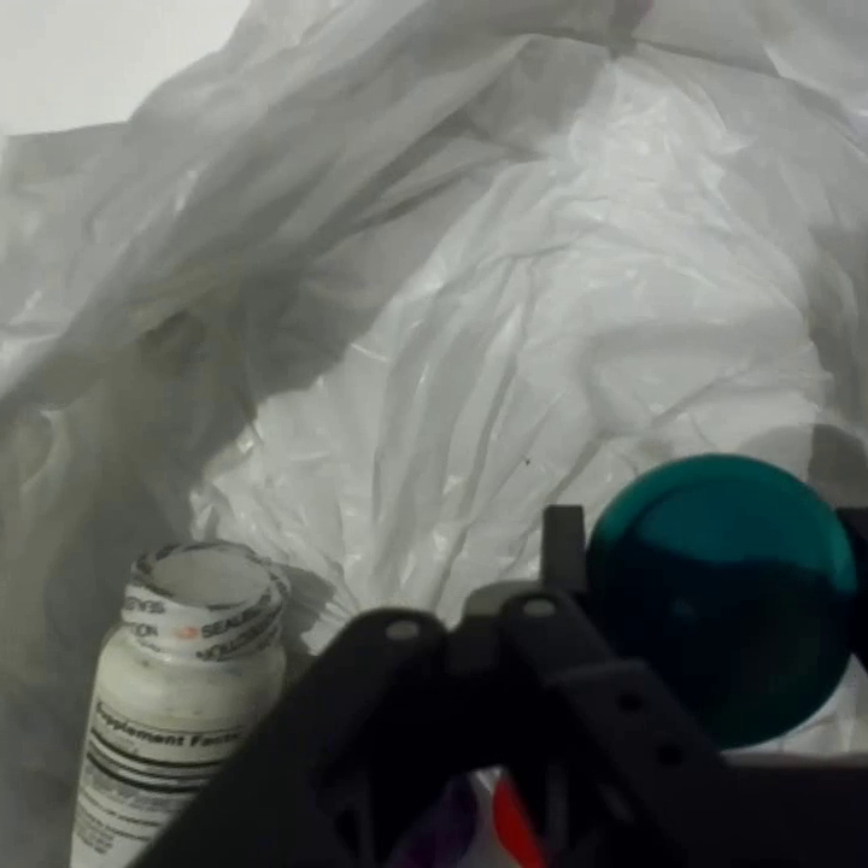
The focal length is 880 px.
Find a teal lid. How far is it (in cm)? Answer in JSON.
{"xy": [721, 576], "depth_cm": 15.9}
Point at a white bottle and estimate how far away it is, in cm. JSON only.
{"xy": [191, 664], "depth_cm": 21.3}
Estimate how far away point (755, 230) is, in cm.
21.2
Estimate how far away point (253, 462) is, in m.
0.243
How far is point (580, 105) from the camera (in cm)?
21.3
